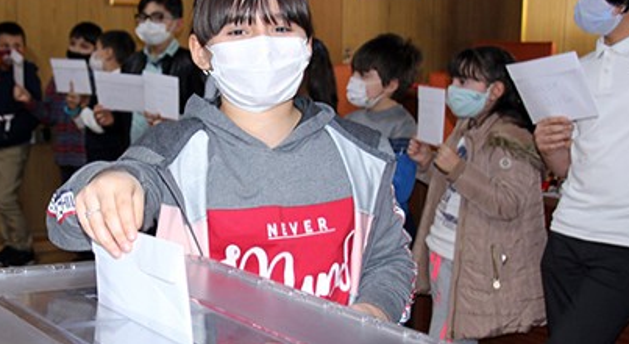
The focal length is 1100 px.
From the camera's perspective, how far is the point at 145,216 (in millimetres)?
1638

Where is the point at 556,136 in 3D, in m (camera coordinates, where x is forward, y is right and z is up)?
(3.15, 0.68, 0.10)

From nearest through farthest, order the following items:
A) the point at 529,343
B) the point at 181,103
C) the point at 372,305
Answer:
the point at 372,305, the point at 529,343, the point at 181,103

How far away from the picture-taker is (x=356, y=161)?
176 cm

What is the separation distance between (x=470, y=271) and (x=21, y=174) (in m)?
4.18

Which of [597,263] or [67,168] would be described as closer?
[597,263]

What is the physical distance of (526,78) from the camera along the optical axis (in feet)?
10.3

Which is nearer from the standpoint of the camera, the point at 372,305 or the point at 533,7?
the point at 372,305

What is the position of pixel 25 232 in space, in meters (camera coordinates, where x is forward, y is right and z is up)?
(6.82, -1.81, -0.38)

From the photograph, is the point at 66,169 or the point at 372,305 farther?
the point at 66,169

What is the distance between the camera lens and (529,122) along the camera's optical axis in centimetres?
346

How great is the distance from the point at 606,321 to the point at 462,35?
18.7ft

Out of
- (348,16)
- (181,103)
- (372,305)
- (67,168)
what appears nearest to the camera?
(372,305)

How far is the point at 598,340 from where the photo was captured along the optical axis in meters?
3.02

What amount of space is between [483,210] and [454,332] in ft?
1.25

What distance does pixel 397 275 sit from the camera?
1.73 meters

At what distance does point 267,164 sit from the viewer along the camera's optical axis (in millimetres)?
1695

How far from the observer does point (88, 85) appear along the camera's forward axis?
5.73 m

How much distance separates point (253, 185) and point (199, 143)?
11cm

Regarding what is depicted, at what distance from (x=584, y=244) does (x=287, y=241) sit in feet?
5.29

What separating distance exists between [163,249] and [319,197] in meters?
0.61

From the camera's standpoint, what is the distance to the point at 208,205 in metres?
1.66

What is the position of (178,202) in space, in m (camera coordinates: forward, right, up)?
(1.63, -0.20, -0.05)
